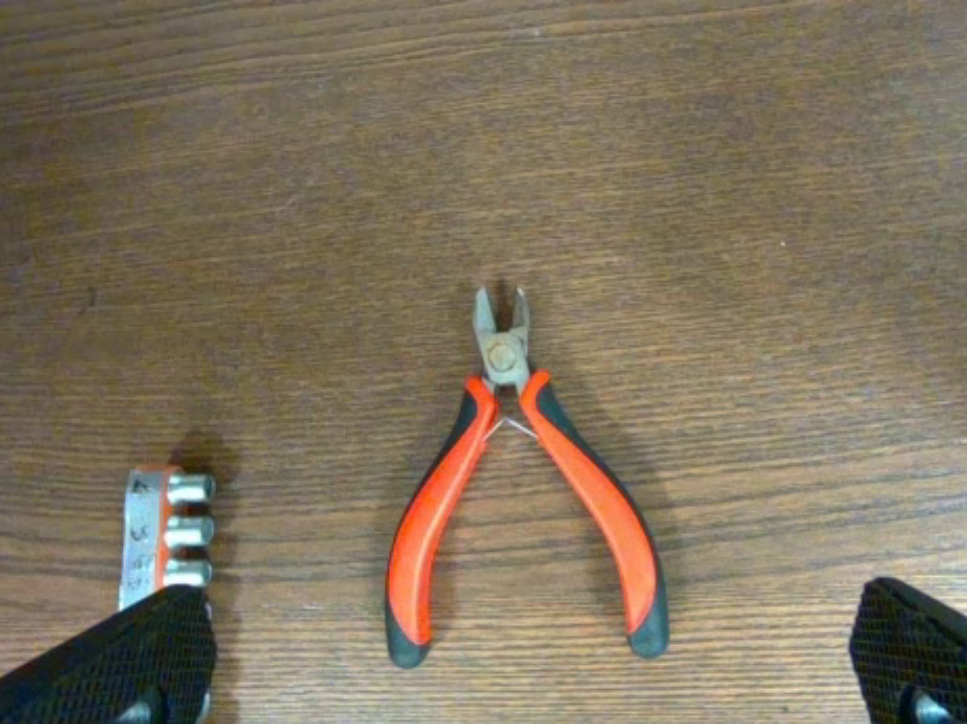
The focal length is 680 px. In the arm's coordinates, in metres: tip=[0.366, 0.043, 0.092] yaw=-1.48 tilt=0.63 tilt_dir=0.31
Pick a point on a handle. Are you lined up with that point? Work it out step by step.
Handle: pixel (608, 501)
Where the gripper would land if lowered straight down: (590, 554)
Error right in the picture ≈ 0.005 m
Error up in the picture ≈ 0.015 m
Picture right, in the arm's axes = (cos(yaw), sin(yaw)) = (cos(-1.48), sin(-1.48)) = (0.091, -0.996)
Picture up, in the arm's axes = (-sin(yaw), cos(yaw)) = (0.996, 0.091)
Move = error right · picture right + error up · picture up = 0.005 · (0.091, -0.996) + 0.015 · (0.996, 0.091) = (0.015, -0.004) m
Goal = tip + move = (0.366, 0.043) + (0.015, -0.004) = (0.381, 0.039) m
Distance to move = √(0.015² + (-0.004)²) = 0.016 m
Lined up (within 0.02 m)? 0.016 < 0.02, so yes
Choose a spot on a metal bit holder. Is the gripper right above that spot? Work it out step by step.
Metal bit holder: pixel (170, 524)
Where the gripper would land if lowered straight down: (590, 554)
Error right in the picture ≈ -0.121 m
Error up in the picture ≈ 0.007 m
Picture right, in the arm's axes = (cos(yaw), sin(yaw)) = (cos(-1.48), sin(-1.48)) = (0.091, -0.996)
Picture up, in the arm's axes = (-sin(yaw), cos(yaw)) = (0.996, 0.091)
Move = error right · picture right + error up · picture up = -0.121 · (0.091, -0.996) + 0.007 · (0.996, 0.091) = (-0.004, 0.121) m
Goal = tip + move = (0.366, 0.043) + (-0.004, 0.121) = (0.362, 0.164) m
Distance to move = √((-0.004)² + 0.121²) = 0.121 m
Lined up (within 0.02 m)? 0.121 ≥ 0.02, so no
